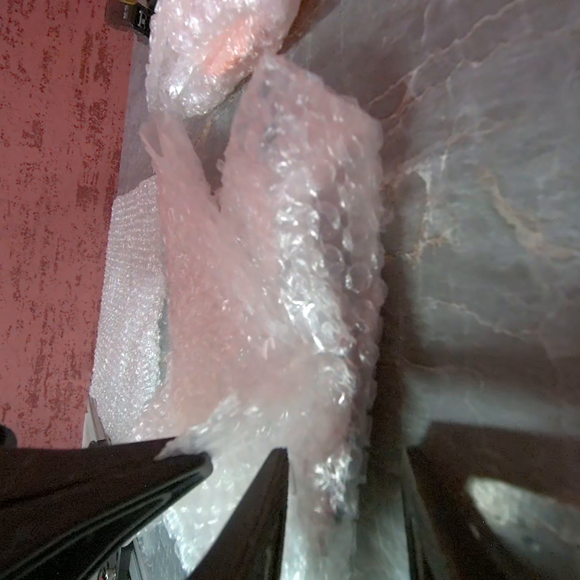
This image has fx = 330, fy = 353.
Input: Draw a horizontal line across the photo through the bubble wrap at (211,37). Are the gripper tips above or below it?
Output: Below.
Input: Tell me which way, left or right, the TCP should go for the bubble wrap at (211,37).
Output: left
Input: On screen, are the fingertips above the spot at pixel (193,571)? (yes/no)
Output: Yes.
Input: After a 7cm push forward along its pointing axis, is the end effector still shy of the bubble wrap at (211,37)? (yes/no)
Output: Yes.
